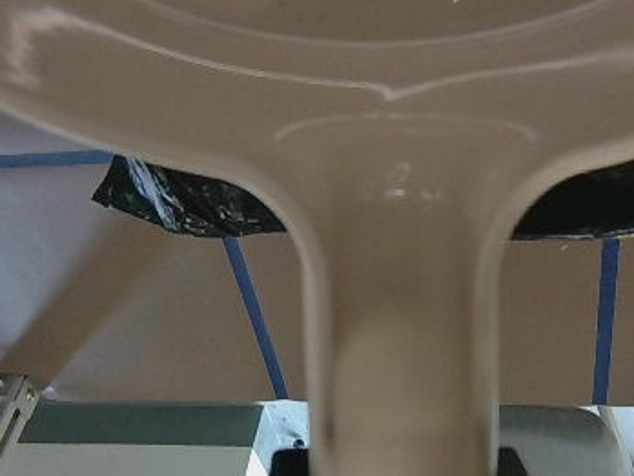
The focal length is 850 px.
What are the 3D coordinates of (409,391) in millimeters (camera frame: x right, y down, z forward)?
(15, 24, 134)

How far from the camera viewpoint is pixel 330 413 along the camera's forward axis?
5.36 inches

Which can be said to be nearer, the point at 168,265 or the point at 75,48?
the point at 75,48

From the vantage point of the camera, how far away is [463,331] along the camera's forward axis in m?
0.14

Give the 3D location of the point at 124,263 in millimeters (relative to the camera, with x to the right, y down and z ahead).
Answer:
(-132, 18, 587)

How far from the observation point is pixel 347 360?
0.447 feet

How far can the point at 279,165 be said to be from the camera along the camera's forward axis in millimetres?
147

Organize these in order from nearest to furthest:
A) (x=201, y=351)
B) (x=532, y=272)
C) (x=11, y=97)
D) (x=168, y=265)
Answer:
(x=11, y=97) < (x=532, y=272) < (x=168, y=265) < (x=201, y=351)

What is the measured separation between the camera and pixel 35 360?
0.68m

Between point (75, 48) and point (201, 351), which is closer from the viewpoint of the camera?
point (75, 48)

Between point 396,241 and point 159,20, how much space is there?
75 mm

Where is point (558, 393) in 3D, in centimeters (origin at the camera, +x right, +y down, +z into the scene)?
(17.6, 11.3, 61.2)

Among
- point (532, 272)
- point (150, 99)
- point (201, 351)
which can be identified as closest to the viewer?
point (150, 99)

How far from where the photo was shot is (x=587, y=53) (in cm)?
16.9

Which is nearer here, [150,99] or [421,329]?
[421,329]

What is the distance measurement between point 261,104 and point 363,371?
57 millimetres

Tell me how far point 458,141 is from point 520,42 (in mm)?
39

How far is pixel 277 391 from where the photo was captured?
0.66 meters

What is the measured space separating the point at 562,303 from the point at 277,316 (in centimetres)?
19.5

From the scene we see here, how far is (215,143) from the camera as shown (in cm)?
14.8

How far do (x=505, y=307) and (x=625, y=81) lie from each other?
41.8cm

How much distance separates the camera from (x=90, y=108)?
14.3 centimetres

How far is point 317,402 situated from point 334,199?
3.4cm
